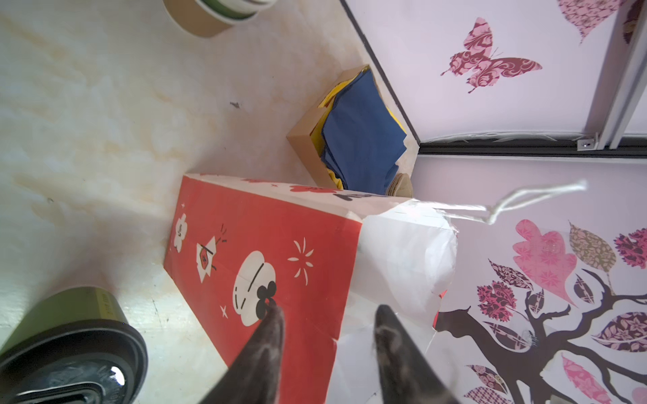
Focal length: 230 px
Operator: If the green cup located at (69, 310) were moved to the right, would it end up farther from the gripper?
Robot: No.
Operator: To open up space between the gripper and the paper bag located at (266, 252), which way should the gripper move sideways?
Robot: right
